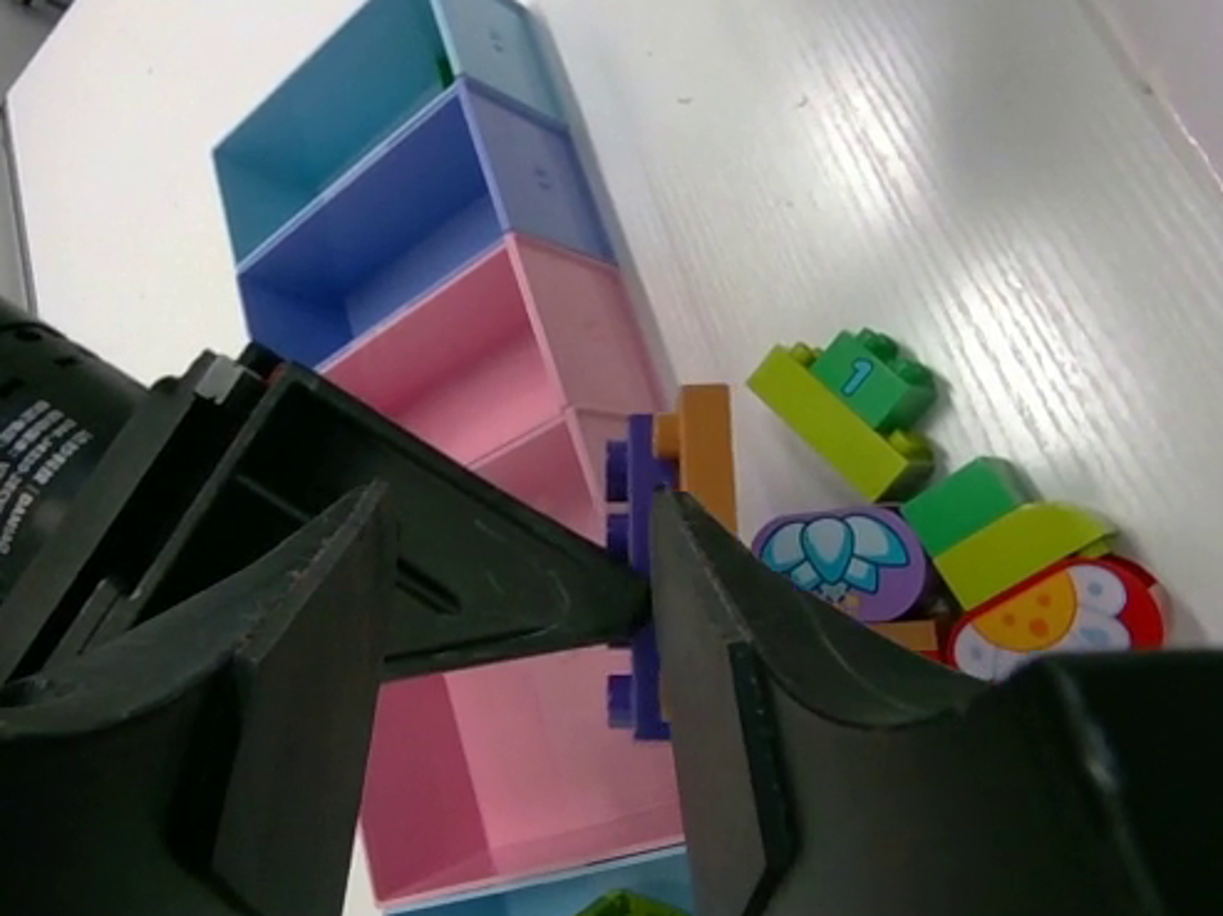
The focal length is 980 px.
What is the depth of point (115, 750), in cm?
6.1
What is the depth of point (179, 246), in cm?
65.0
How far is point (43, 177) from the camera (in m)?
0.786
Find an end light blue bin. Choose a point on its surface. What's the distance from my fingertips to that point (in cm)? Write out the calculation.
Where the fingertips would meet: pixel (518, 514), depth ≈ 14.9 cm
End light blue bin: pixel (390, 75), depth ≈ 48.8 cm
Ahead = object depth - fingertip depth = 48.8 - 14.9 = 33.9 cm
Right of the fingertips ≈ -8.0 cm
Down from the fingertips ≈ -17.8 cm
Total distance = √(ahead² + right² + down²) = √(33.9² + (-8.0)² + (-17.8)²) = 39.1 cm
